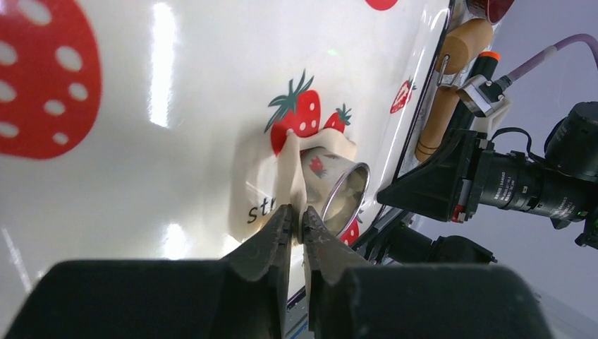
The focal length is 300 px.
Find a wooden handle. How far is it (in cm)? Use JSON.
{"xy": [467, 39], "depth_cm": 30.7}
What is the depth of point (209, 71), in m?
0.124
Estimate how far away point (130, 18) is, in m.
0.094
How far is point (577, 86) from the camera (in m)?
0.560
